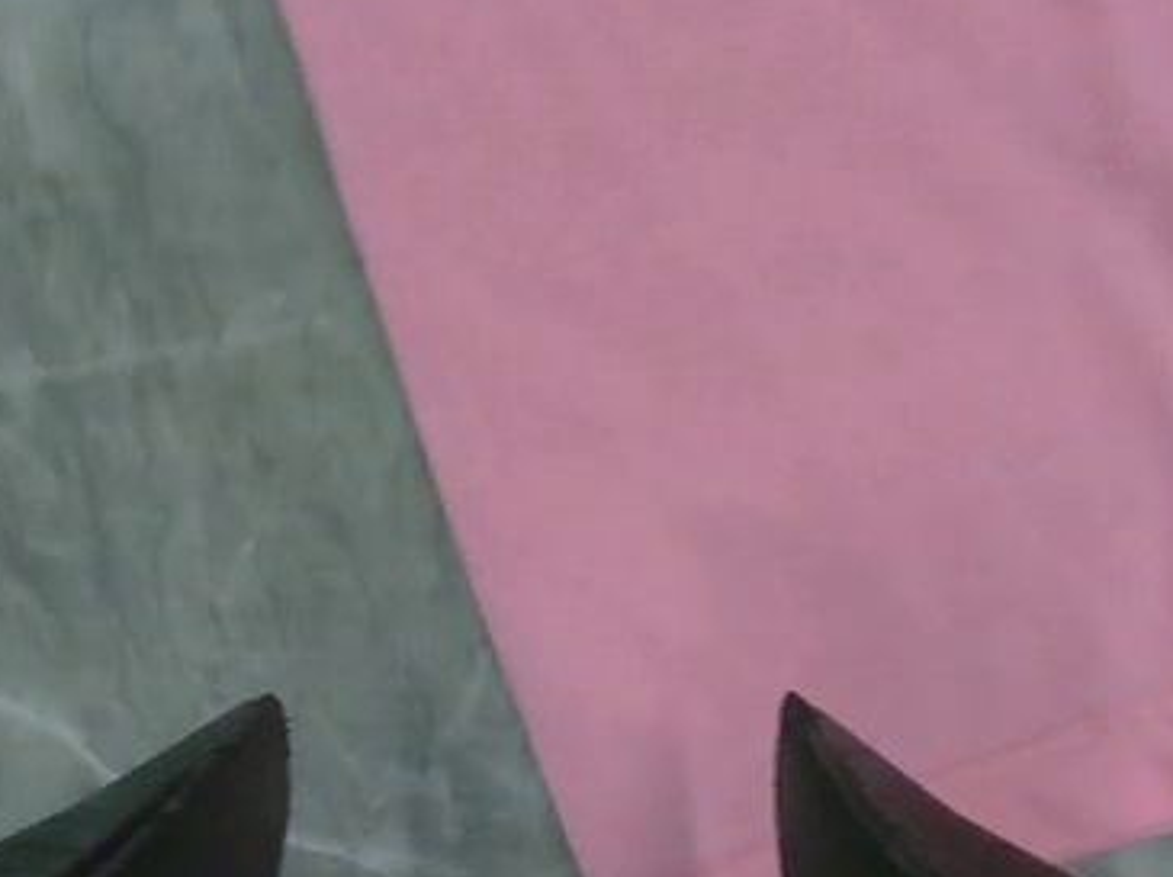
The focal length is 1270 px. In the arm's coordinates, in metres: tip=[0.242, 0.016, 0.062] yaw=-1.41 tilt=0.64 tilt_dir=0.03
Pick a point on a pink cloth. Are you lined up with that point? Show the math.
Pink cloth: at (968, 261)
Going straight down, the gripper lands at: (506, 614)
Error right in the image: about 0.070 m
Error up in the image: about 0.053 m
Image right, in the arm's axes = (cos(yaw), sin(yaw)) = (cos(-1.41), sin(-1.41)) = (0.160, -0.987)
Image up, in the arm's axes = (-sin(yaw), cos(yaw)) = (0.987, 0.160)
Move = error right * image right + error up * image up = 0.070 * (0.160, -0.987) + 0.053 * (0.987, 0.160) = (0.064, -0.061) m
New position = tip + move = (0.242, 0.016) + (0.064, -0.061) = (0.306, -0.045) m
Length of the move = sqrt(0.064^2 + (-0.061)^2) = 0.088 m
Lined up (within 0.02 m)? 0.088 >= 0.02, so no
